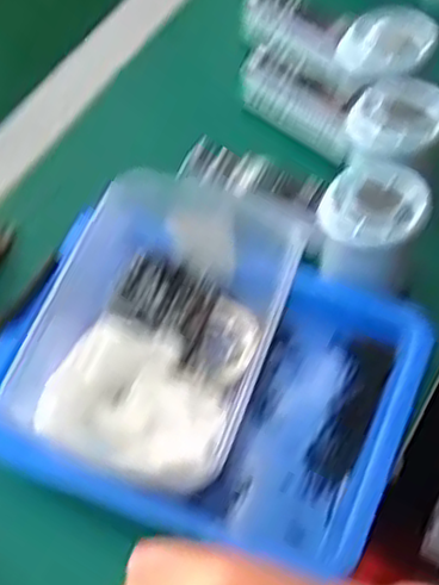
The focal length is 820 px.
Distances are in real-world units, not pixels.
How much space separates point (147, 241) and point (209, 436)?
137 millimetres

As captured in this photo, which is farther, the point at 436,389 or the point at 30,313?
the point at 436,389

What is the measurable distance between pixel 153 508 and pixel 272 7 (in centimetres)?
38.4

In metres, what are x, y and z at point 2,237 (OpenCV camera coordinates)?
(-0.134, -0.033, 0.513)

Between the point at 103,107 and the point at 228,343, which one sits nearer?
the point at 228,343

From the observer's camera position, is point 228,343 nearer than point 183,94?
Yes

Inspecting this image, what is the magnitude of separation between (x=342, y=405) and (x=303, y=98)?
215 mm

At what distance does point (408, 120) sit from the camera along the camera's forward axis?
535mm

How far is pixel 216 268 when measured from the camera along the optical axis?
0.492 m

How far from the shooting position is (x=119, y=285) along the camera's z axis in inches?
18.90

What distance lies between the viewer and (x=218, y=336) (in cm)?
47.5

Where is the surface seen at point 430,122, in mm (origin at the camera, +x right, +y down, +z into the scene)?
(127, -101, 530)

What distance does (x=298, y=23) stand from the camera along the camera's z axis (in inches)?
24.01

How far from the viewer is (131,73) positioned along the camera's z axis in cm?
87.9

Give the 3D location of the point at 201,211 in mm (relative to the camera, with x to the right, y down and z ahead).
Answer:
(-12, -47, 499)

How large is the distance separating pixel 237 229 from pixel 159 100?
0.440 m

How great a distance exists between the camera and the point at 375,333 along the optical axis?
18.92 inches

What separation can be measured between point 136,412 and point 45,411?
4.8cm

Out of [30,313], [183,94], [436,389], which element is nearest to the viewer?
[30,313]

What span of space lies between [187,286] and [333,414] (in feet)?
0.371

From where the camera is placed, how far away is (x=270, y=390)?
18.38 inches

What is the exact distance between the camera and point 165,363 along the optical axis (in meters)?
0.447

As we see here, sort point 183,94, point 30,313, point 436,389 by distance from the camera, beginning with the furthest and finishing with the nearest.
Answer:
point 183,94 > point 436,389 > point 30,313
